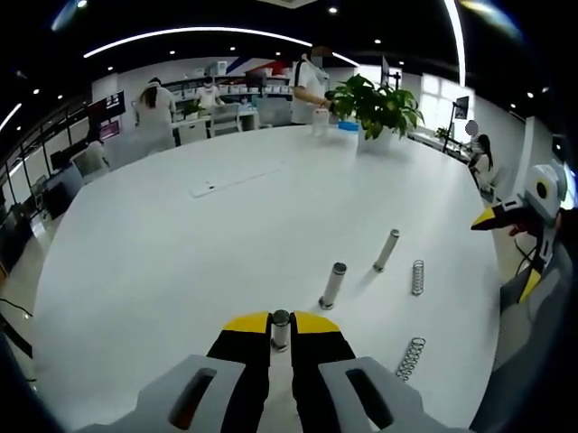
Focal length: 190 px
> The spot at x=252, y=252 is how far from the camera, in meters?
about 0.241 m
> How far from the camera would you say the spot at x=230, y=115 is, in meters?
about 2.440 m
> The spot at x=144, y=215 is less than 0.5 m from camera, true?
yes
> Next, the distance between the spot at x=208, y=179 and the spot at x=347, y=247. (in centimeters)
about 35.7 cm
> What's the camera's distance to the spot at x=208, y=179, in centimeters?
about 43.2 cm
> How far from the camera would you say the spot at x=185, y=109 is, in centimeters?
about 251.0 cm
